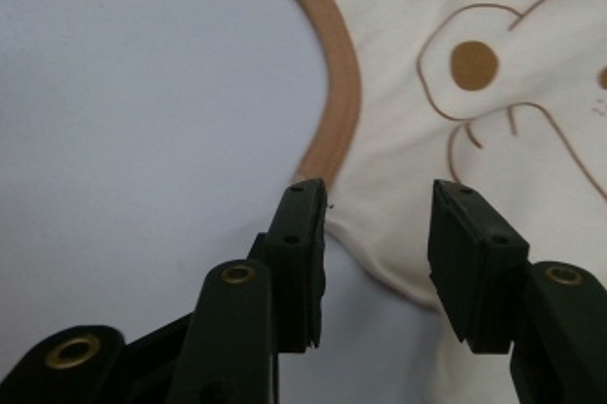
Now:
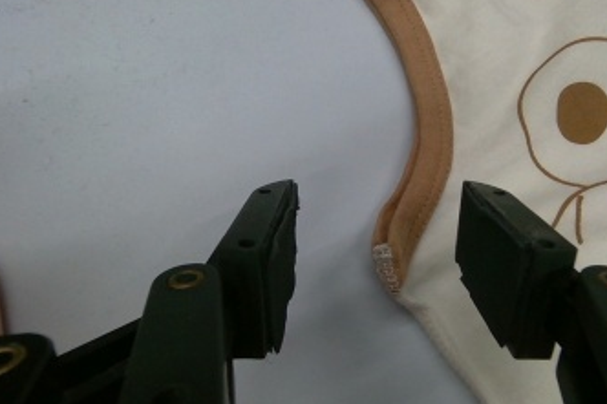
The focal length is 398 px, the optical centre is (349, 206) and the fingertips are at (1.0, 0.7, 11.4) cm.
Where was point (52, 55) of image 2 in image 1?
[10, 34]
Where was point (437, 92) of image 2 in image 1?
[347, 57]
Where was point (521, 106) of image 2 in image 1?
[420, 64]
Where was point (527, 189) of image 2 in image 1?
[427, 129]
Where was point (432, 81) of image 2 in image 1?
[343, 48]
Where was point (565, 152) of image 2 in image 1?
[459, 97]
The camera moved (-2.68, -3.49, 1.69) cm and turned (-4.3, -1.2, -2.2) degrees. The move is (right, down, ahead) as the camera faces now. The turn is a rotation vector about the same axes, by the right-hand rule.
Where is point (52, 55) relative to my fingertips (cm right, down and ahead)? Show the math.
In image 1: (10, 34)
Lens distortion: small
Without the rotation = (10, 34) rotated by (4.3, 1.2, 2.2) degrees = (19, -12)
Shift in y = -12 - 55 = -67 px
Pixels from centre = -12 - 206 = -218 px
Depth = (focal length * move down - pixels from centre * move ahead) / shift = (398 * (-3.49) - (-218) * 1.69) / (-67) = (-1389.02 - (-368.42)) / (-67) = -1020.6 / (-67) = 15.2 cm
Right of the camera: about -11.5 cm
Down from the camera: about -5.8 cm
From the fingertips = (right, down, depth) - fingertips = (-11.5, -5.8, 15.2) - (1.0, 0.7, 11.4) = (-12.5, -6.5, 3.8) cm
If I closed now, would that point be between the fingertips? no
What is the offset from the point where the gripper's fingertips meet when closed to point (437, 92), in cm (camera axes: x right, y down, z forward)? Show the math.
In image 1: (347, 57)
Lens distortion: small
Without the rotation = (347, 57) rotated by (4.3, 1.2, 2.2) degrees = (362, 22)
Shift in x = 362 - 437 = -75 px
Pixels from centre = 362 - 349 = 13 px
Depth = (focal length * move right - pixels from centre * move ahead) / shift = (398 * (-2.68) - 13 * 1.69) / (-75) = (-1066.64 - 21.97) / (-75) = -1088.61 / (-75) = 14.5 cm
Right of the camera = (x - centre x) * depth / focal length = (437 - 349) * 14.5 / 398 = 3.2 cm
Down from the camera = (y - centre y) * depth / focal length = (92 - 206) * 14.5 / 398 = -4.2 cm
From the fingertips = (right, down, depth) - fingertips = (3.2, -4.2, 14.5) - (1.0, 0.7, 11.4) = (2.2, -4.9, 3.1) cm
If I closed now, would that point be between the fingertips? no
